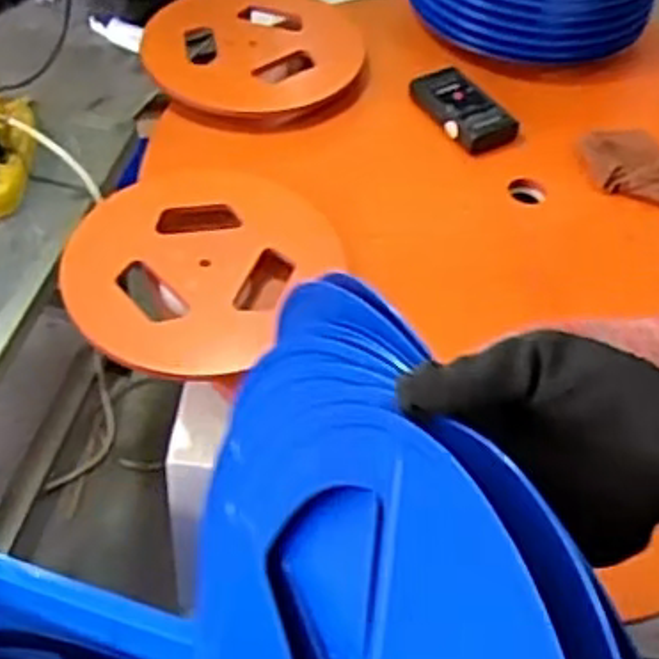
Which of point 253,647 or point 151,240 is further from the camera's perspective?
point 151,240

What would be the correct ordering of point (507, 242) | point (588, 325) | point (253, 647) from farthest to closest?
point (507, 242), point (253, 647), point (588, 325)

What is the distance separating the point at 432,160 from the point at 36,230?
0.454 m

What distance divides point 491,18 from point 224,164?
15.73 inches

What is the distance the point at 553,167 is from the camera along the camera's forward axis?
3.846ft

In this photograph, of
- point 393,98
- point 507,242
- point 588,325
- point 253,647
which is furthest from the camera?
point 393,98

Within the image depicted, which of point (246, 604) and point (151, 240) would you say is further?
point (151, 240)

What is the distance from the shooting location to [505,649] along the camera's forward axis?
0.988 ft

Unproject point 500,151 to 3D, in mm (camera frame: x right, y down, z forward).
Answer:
(200, -209, 1189)

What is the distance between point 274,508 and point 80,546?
1025 millimetres

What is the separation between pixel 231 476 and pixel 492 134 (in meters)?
0.760

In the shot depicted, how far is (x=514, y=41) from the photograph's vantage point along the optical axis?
1.265 m

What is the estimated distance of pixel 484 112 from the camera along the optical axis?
1.183m

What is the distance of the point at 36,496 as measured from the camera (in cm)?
144.5

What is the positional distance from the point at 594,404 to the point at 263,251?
2.229 ft

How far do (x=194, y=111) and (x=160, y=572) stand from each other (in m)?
0.634

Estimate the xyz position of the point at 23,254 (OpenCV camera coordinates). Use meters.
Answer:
(-0.327, -0.080, 1.080)

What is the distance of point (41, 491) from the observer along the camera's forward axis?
4.756 feet

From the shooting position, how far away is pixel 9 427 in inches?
58.80

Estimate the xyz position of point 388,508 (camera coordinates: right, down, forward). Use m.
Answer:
(0.021, 0.064, 0.366)

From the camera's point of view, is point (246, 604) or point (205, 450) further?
point (205, 450)

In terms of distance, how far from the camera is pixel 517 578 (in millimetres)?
299

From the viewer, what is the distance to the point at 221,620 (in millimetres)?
524
